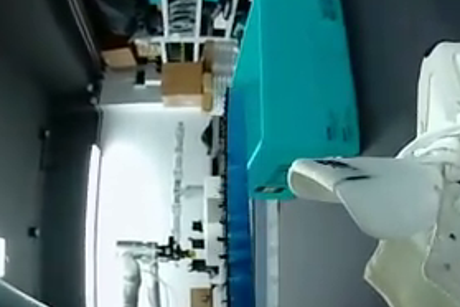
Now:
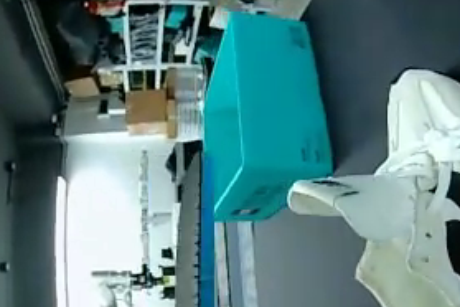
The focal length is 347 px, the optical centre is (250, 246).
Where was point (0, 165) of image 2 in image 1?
[34, 133]
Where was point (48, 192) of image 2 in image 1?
[82, 160]
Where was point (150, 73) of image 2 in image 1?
[189, 45]
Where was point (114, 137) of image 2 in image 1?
[150, 108]
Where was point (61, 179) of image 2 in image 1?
[96, 147]
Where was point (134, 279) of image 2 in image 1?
[159, 251]
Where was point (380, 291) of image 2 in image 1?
[391, 296]
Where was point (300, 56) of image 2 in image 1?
[330, 29]
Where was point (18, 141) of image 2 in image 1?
[53, 109]
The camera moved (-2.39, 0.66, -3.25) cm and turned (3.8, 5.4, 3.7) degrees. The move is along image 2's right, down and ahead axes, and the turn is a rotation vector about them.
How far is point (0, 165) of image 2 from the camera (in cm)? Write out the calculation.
In image 1: (34, 133)
Lens distortion: too large to triangulate
Depth: about 373.3 cm
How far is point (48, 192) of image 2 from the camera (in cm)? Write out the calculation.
In image 1: (82, 160)
Lens distortion: too large to triangulate
Depth: about 432.7 cm
